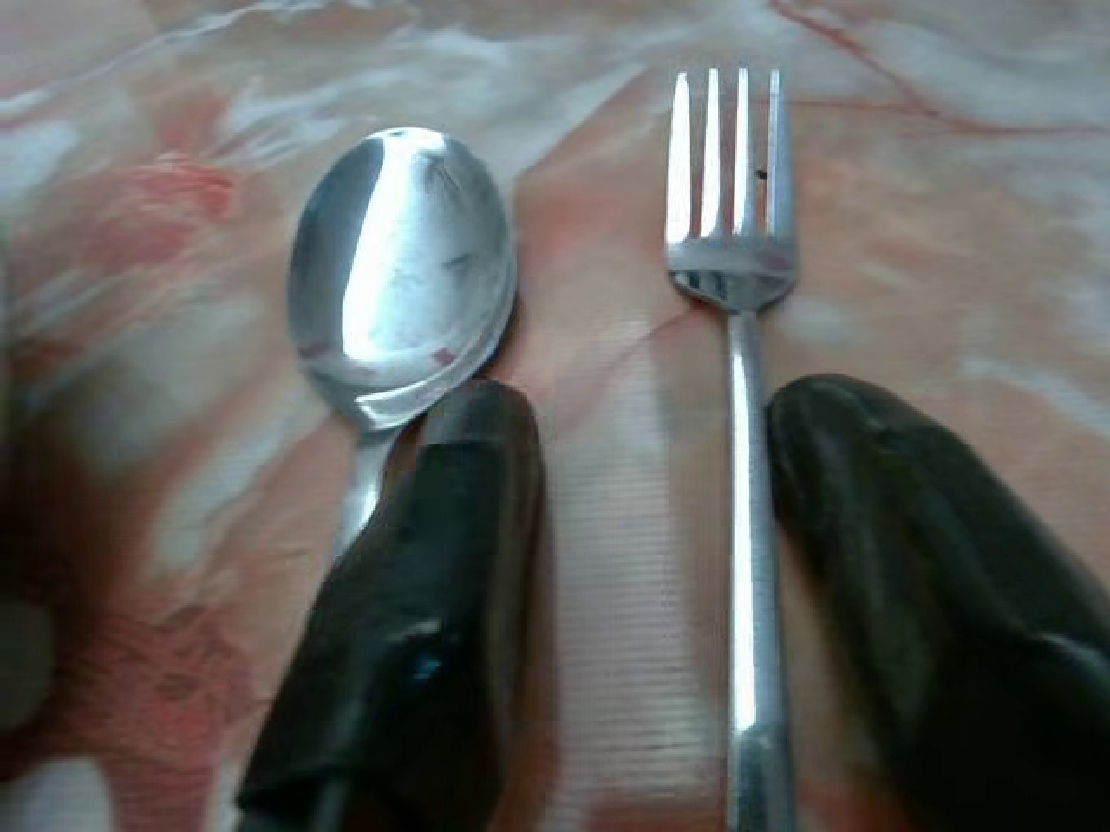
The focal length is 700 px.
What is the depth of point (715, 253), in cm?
12.3
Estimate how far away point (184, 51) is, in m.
0.210
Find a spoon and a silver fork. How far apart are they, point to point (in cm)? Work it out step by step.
Spoon: pixel (403, 273), depth ≈ 12.2 cm
Silver fork: pixel (737, 269), depth ≈ 12.1 cm
Difference across the image ≈ 5.8 cm
Depth difference = 12.2 − 12.1 = 0.1 cm
Total distance = √(difference across the image² + depth difference²) = √(5.8² + 0.1²) = 5.8 cm
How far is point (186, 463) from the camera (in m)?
0.114
